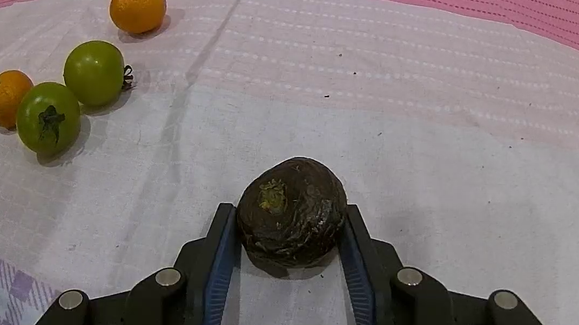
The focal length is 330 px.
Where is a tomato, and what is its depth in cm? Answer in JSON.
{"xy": [47, 117], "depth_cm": 12.8}
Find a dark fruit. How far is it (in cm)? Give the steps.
Pixel: (290, 216)
Endpoints: (279, 265), (303, 158)
Apparent span = sqrt((303 - 279)^2 + (265 - 158)^2) = 110 px
Actual span ≈ 3.7 cm
Depth = focal length * actual span / apparent span = 330 * 3.7 / 110 = 11.1 cm
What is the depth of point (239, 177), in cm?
13.8
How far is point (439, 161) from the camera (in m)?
0.14
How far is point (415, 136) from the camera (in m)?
0.15
